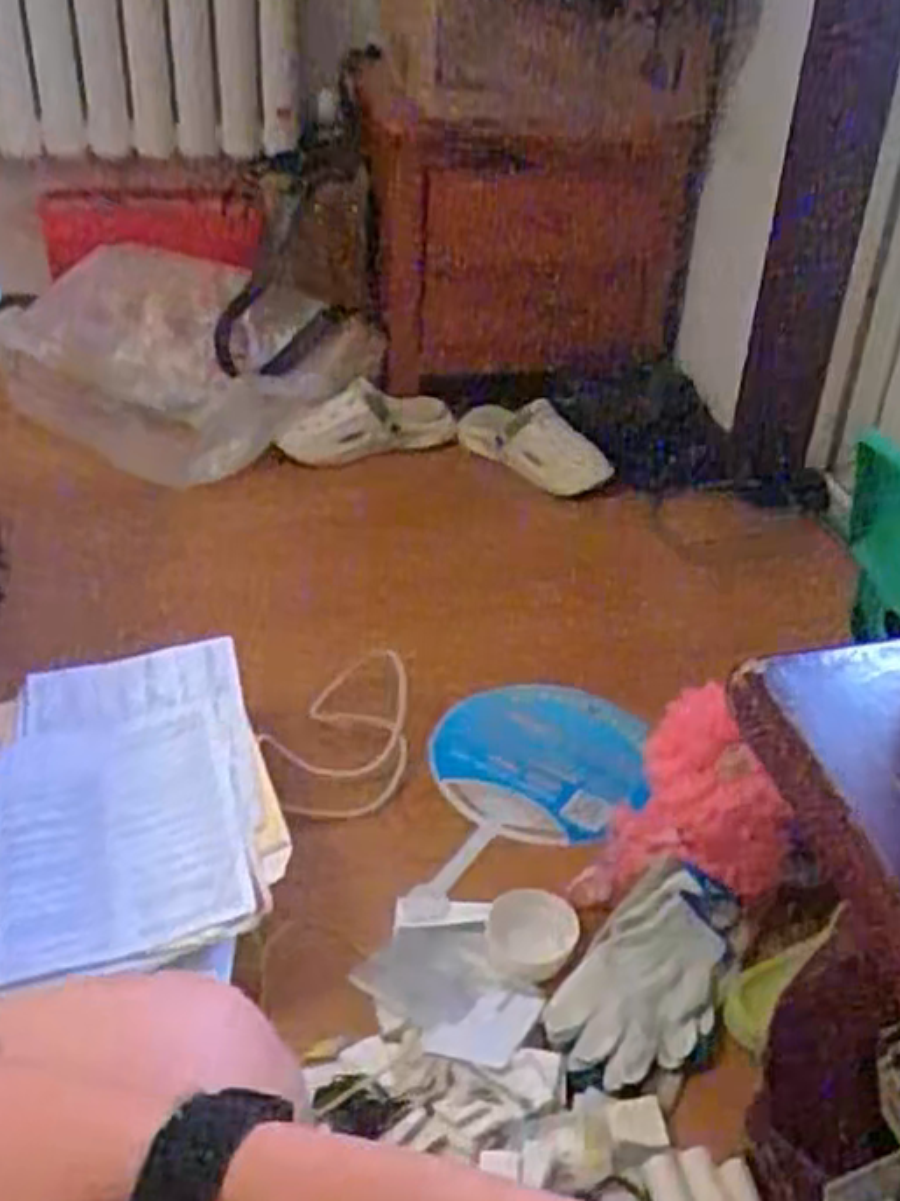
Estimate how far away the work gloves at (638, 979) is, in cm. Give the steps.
Opposite edges: (720, 888), (575, 1089)
Real size ≈ 23.4 cm
Apparent size = √((720 − 575)² + (1089 − 888)²) = 248 px
Focal length ≈ 1210 px
Depth = focal length × real size / apparent size = 1210 × 23.4 / 248 = 114.2 cm
